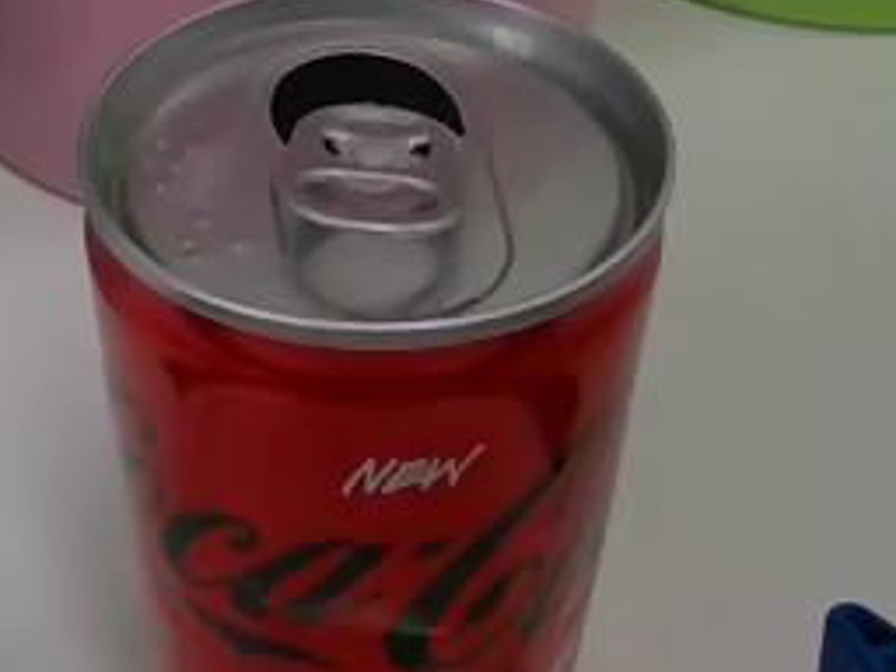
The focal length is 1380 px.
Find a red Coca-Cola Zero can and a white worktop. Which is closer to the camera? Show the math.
Red Coca-Cola Zero can: at (376, 449), depth ≈ 10.9 cm
White worktop: at (883, 299), depth ≈ 25.2 cm
Depths: 10.9 < 25.2
Answer: red Coca-Cola Zero can
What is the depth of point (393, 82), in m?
0.130
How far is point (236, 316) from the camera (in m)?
0.104
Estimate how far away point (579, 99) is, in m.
0.127
